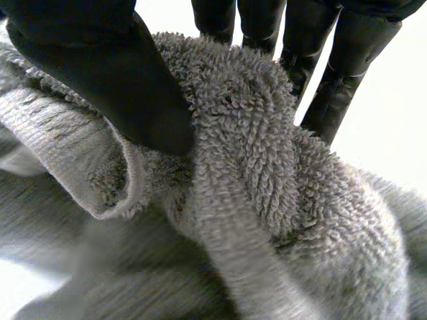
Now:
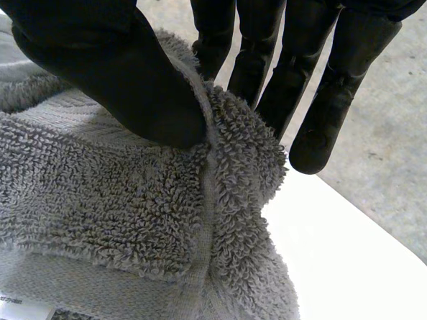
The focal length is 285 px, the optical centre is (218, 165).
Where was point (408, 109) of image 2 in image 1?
out of view
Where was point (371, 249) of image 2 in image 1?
out of view
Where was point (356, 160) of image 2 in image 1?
out of view
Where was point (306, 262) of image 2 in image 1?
out of view
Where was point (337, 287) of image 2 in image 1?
out of view
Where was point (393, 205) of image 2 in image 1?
out of view
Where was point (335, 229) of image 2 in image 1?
out of view
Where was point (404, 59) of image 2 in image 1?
out of view
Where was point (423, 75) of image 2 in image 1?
out of view
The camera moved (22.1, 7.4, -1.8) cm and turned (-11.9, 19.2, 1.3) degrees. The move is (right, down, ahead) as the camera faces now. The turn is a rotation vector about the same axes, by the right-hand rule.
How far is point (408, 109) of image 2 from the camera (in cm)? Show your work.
Same point in image 1: out of view, so can't triangulate
Estimated depth ≈ 53.2 cm
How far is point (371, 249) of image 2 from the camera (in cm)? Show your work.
Same point in image 1: out of view, so can't triangulate
Estimated depth ≈ 53.5 cm
